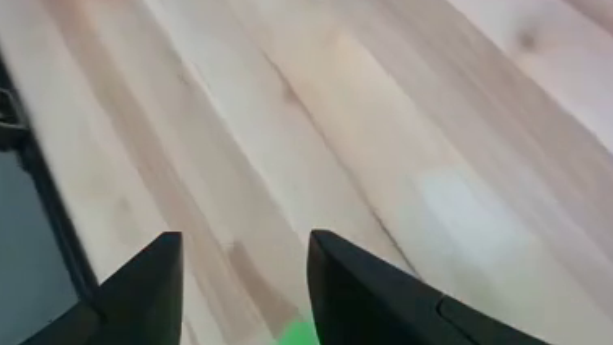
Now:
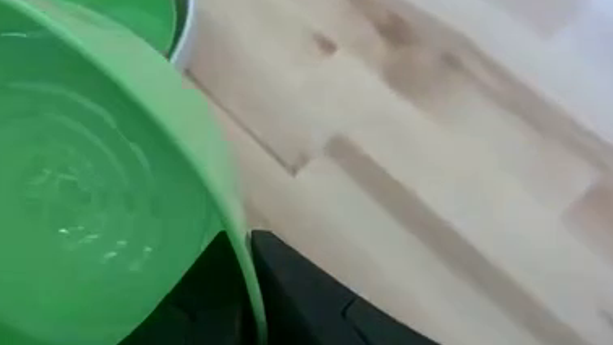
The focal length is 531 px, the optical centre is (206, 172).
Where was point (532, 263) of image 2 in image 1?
out of view
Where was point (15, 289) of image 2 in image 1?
out of view
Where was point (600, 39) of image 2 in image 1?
out of view
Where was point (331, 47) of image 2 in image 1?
out of view
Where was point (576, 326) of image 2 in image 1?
out of view
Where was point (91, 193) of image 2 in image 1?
out of view
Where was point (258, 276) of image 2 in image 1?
on the gripper
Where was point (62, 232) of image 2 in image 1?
out of view
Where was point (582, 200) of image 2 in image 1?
out of view
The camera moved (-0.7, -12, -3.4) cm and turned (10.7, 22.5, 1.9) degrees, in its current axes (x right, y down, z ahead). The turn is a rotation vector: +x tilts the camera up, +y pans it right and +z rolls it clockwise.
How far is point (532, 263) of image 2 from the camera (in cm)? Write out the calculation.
Same point in image 1: out of view, so can't triangulate
Depth ≈ 29.9 cm
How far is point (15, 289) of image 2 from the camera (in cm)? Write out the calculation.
Same point in image 1: out of view, so can't triangulate
Depth ≈ 14.7 cm
